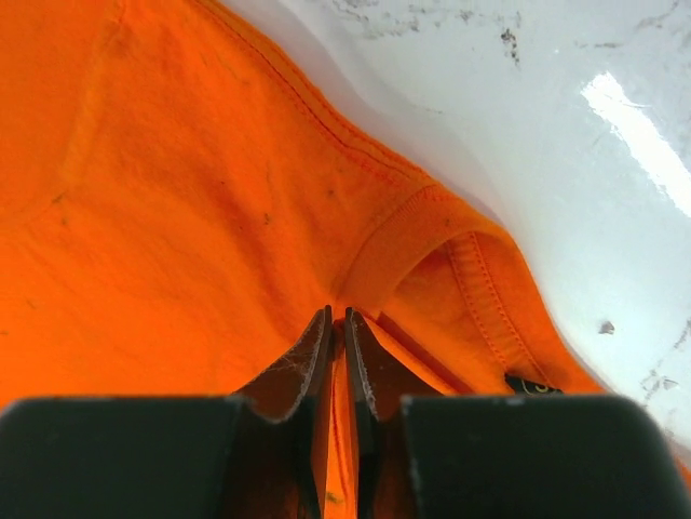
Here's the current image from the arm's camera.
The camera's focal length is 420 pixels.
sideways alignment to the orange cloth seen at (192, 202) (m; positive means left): 0.057
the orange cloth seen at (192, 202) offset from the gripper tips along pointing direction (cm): 4.3
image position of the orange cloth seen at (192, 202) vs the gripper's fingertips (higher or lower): higher
